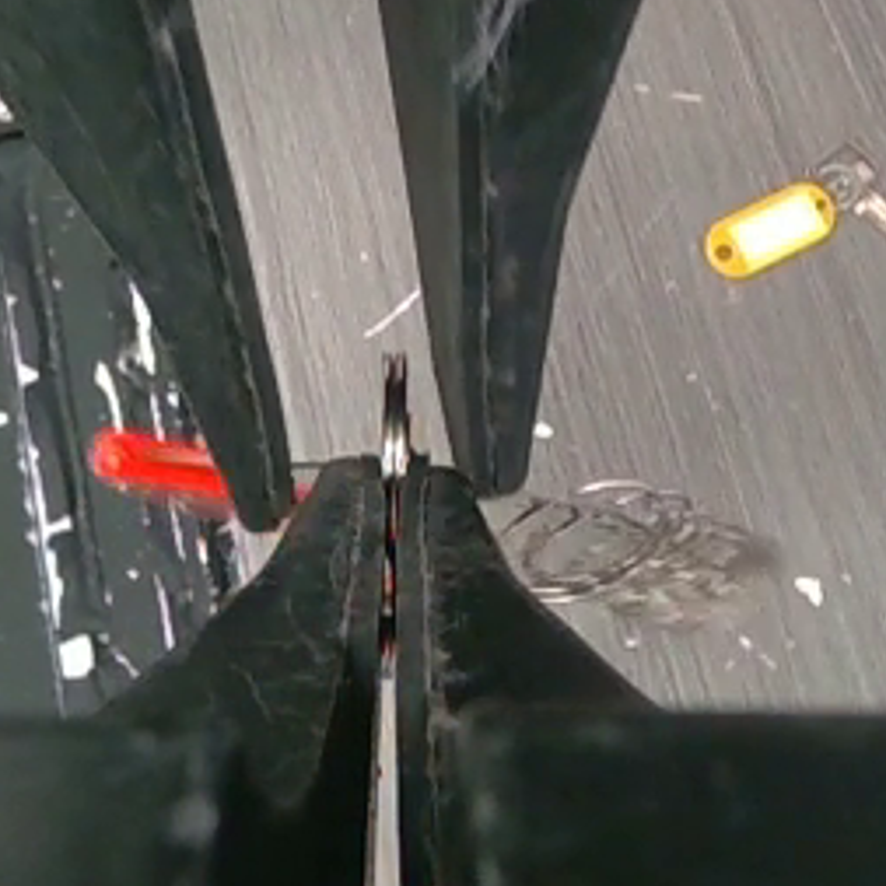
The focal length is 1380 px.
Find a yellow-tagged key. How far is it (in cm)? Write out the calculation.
Position in the image: (786, 222)
Endpoints: (708, 260), (835, 201)
Span in pixels = √((835 − 708)² + (260 − 201)²) = 140 px
Actual span ≈ 5.0 cm
Depth = focal length × actual span / span in pixels = 1380 × 5.0 / 140 = 49.3 cm
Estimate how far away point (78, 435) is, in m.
0.510
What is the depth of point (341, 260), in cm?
51.5
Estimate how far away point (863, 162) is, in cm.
50.0
